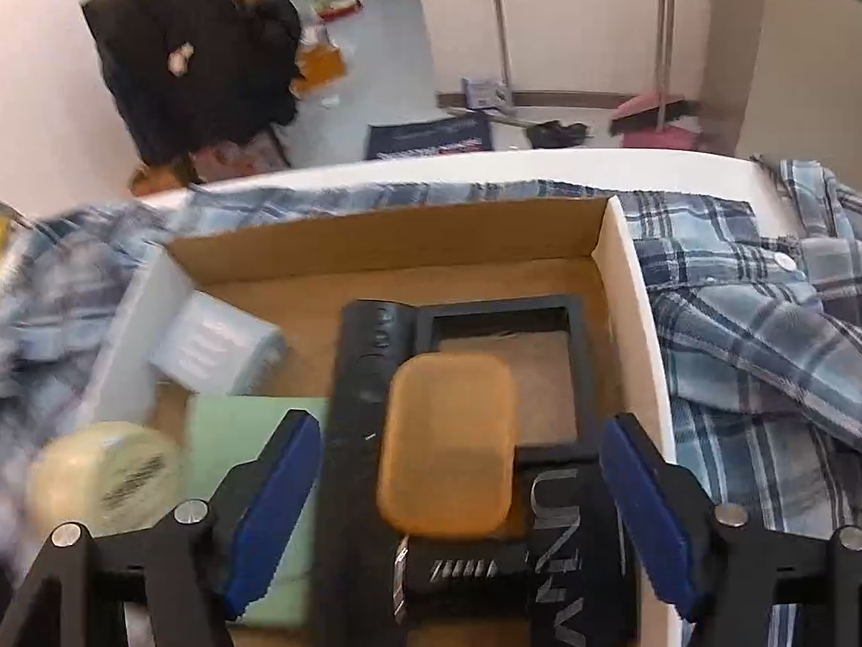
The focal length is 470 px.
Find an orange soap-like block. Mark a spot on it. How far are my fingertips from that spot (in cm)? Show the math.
Where the fingertips would meet: at (460, 424), depth ≈ 12.9 cm
Orange soap-like block: at (446, 445), depth ≈ 14.4 cm
Forward = object depth - fingertip depth = 14.4 - 12.9 = 1.5 cm
Right of the fingertips ≈ -0.4 cm
Down from the fingertips ≈ 1.1 cm
Total distance = √(forward² + right² + down²) = √(1.5² + (-0.4)² + 1.1²) = 1.9 cm
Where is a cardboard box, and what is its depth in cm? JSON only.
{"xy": [634, 319], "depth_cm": 16.3}
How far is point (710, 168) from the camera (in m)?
0.264
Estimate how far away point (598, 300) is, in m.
0.206
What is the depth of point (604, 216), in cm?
19.7
